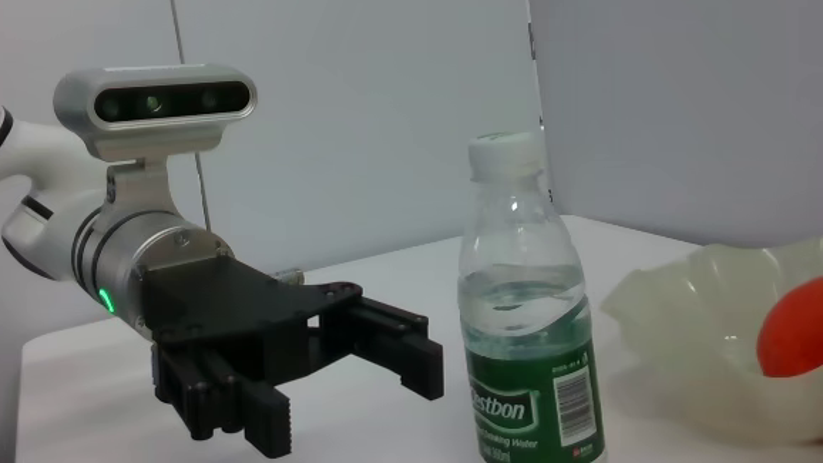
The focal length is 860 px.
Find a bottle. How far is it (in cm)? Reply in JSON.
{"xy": [530, 328], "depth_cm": 37.8}
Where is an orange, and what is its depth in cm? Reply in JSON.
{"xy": [795, 328], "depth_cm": 45.4}
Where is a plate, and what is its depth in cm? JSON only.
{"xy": [709, 335], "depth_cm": 54.5}
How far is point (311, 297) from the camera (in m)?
0.36
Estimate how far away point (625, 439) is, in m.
0.46
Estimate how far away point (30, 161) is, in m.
0.53
